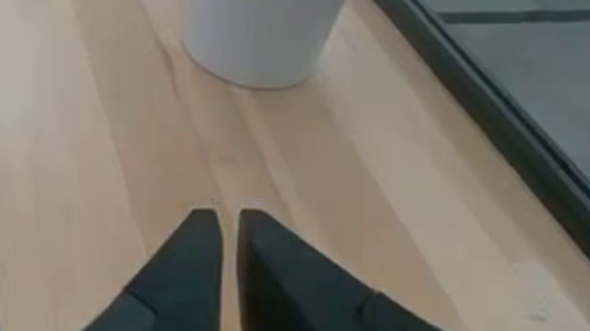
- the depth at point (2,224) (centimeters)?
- 27.3 cm
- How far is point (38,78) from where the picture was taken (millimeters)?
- 346 mm
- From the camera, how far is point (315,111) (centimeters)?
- 39.9 cm
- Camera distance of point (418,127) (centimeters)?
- 41.8 cm
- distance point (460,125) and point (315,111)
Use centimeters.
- 9.7 cm
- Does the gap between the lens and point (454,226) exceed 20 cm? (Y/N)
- Y
